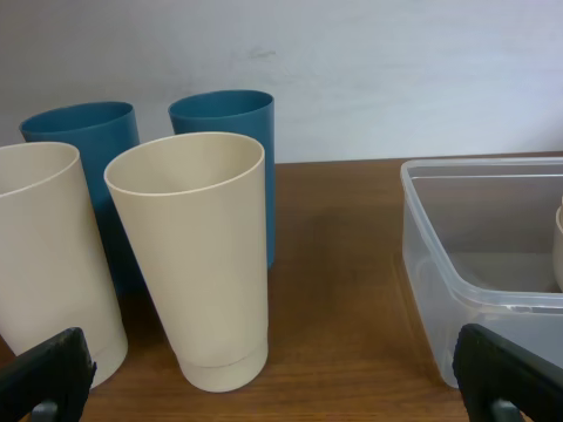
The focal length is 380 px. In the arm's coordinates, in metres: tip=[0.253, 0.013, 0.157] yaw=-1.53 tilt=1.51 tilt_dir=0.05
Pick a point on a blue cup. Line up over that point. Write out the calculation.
Blue cup: pixel (232, 117)
Spot straight below the gripper: below the image
Error right in the image ≈ -0.033 m
Error up in the image ≈ 0.216 m
Image right, in the arm's axes = (cos(yaw), sin(yaw)) = (cos(-1.53), sin(-1.53)) = (0.041, -0.999)
Image up, in the arm's axes = (-sin(yaw), cos(yaw)) = (0.999, 0.041)
Move = error right × image right + error up × image up = -0.033 × (0.041, -0.999) + 0.216 × (0.999, 0.041) = (0.214, 0.042) m
Target = tip + move = (0.253, 0.013) + (0.214, 0.042) = (0.467, 0.055) m
Distance to move = √(0.214² + 0.042²) = 0.218 m
Lined up to begin with (within 0.02 m)? 0.218 ≥ 0.02, so no
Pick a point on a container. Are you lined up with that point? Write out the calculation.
Container: pixel (482, 203)
Spot straight below the gripper: below the image
Error right in the image ≈ 0.191 m
Error up in the image ≈ 0.254 m
Image right, in the arm's axes = (cos(yaw), sin(yaw)) = (cos(-1.53), sin(-1.53)) = (0.041, -0.999)
Image up, in the arm's axes = (-sin(yaw), cos(yaw)) = (0.999, 0.041)
Move = error right × image right + error up × image up = 0.191 × (0.041, -0.999) + 0.254 × (0.999, 0.041) = (0.262, -0.180) m
Target = tip + move = (0.253, 0.013) + (0.262, -0.180) = (0.515, -0.167) m
Distance to move = √(0.262² + (-0.180)²) = 0.318 m
Lined up (within 0.02 m)? 0.318 ≥ 0.02, so no
